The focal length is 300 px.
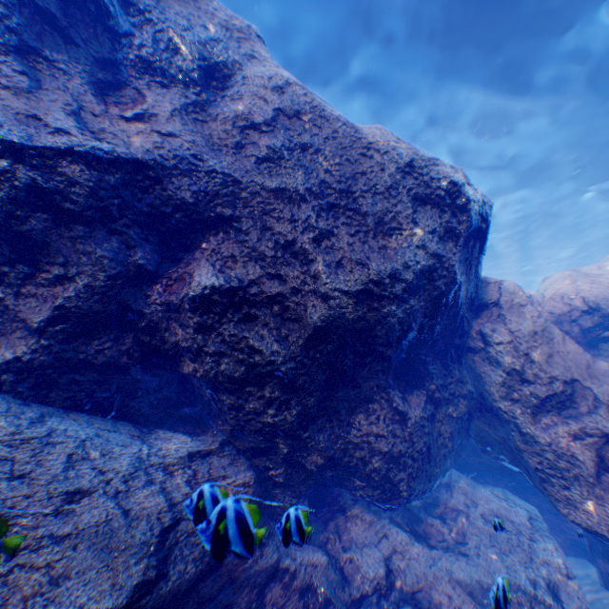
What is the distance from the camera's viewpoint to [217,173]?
368 centimetres

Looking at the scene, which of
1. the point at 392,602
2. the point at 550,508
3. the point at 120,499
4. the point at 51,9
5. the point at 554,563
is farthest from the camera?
the point at 550,508

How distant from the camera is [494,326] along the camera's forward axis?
16.8ft

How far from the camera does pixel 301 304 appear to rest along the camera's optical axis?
3504 mm

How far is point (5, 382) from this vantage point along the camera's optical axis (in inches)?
118

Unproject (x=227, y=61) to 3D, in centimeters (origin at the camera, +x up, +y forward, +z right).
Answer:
(338, 423, -106)

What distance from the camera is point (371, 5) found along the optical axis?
24.3 feet

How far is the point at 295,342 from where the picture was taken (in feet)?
11.5

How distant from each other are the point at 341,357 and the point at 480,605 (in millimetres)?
4260

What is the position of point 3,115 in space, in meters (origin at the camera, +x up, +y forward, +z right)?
(1.75, 2.82, -2.79)

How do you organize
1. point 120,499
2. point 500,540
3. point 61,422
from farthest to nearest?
point 500,540 > point 61,422 > point 120,499

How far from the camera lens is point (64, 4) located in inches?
138

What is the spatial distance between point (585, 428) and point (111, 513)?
5.99 m

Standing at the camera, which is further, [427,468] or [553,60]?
[553,60]

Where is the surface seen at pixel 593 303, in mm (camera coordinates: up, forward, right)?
(29, 6254, 5931)

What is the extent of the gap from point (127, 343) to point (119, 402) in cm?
88

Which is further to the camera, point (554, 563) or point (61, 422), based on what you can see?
point (554, 563)

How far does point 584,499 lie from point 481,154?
12.3 meters

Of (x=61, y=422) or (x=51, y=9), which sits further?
(x=51, y=9)

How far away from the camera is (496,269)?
24891 millimetres

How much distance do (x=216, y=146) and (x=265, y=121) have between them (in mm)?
700

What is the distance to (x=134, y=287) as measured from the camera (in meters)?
3.39

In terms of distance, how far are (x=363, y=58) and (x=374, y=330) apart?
8759 millimetres
